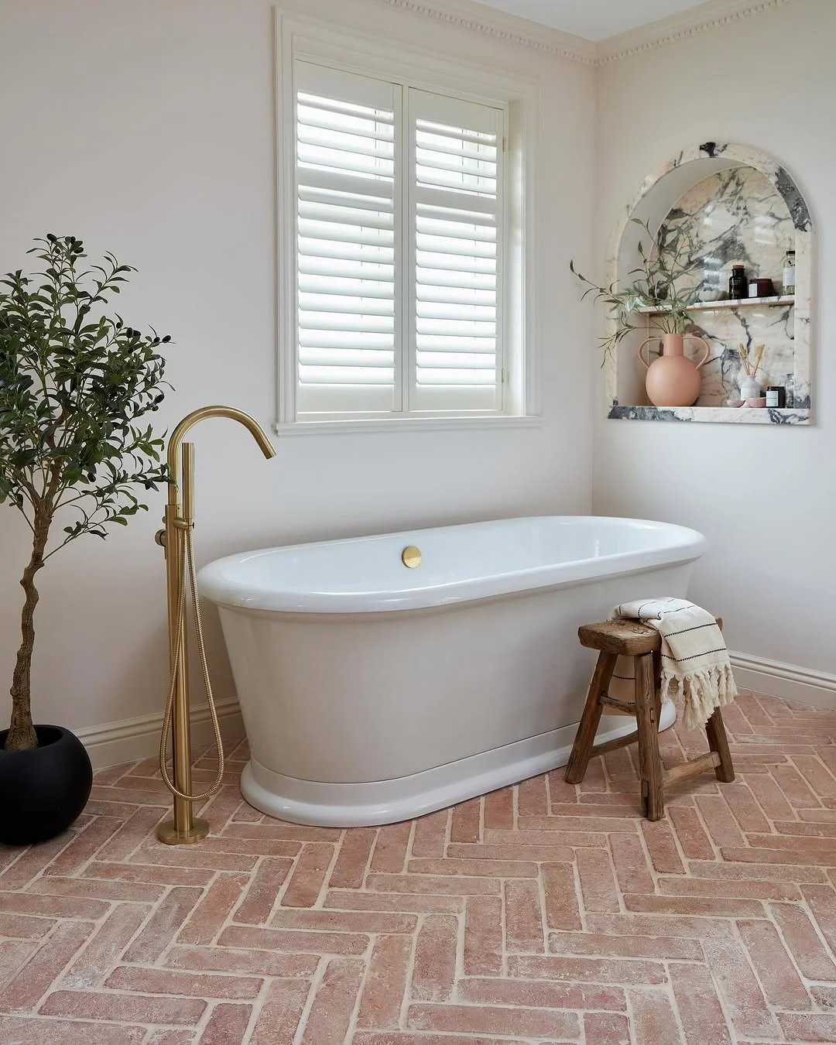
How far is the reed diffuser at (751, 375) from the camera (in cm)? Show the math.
Edge pixels: (744, 344), (743, 406)
True size: about 26.5 cm
Apparent size = sqrt((744 - 743)^2 + (406 - 344)^2) = 62 px
Focal length: about 970 px
Distance = focal length * true size / apparent size = 970 * 26.5 / 62 = 414.6 cm
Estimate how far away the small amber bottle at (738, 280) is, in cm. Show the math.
Edge pixels: (738, 264), (738, 300)
True size: about 15.2 cm
Apparent size = 300 - 264 = 36 px
Distance = focal length * true size / apparent size = 970 * 15.2 / 36 = 409.6 cm
